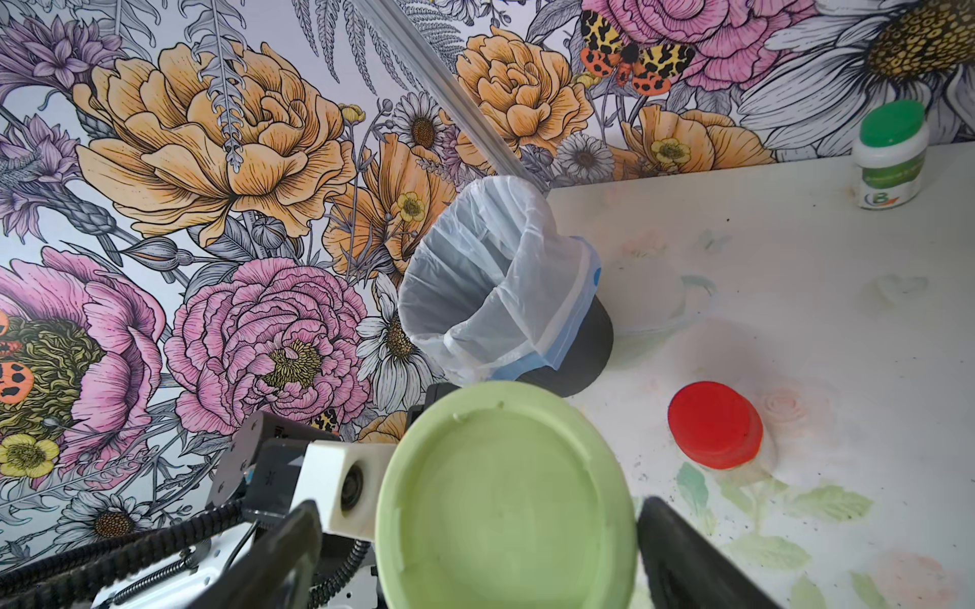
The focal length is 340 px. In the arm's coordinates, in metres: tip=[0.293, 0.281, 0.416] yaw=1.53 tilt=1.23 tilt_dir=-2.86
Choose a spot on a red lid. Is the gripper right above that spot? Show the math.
Red lid: at (716, 424)
Spot straight below the gripper: (520, 521)
Offset right in the image ≈ 0.031 m
Offset up in the image ≈ 0.096 m
Image right, in the arm's axes = (cos(yaw), sin(yaw)) = (cos(1.53), sin(1.53)) = (0.041, 0.999)
Image up, in the arm's axes = (-sin(yaw), cos(yaw)) = (-0.999, 0.041)
Move = offset right × image right + offset up × image up = 0.031 × (0.041, 0.999) + 0.096 × (-0.999, 0.041) = (-0.095, 0.035) m
Target = tip + move = (0.293, 0.281) + (-0.095, 0.035) = (0.198, 0.316) m
Length of the move = √((-0.095)² + 0.035²) = 0.101 m
Lined up (within 0.02 m)? 0.101 ≥ 0.02, so no
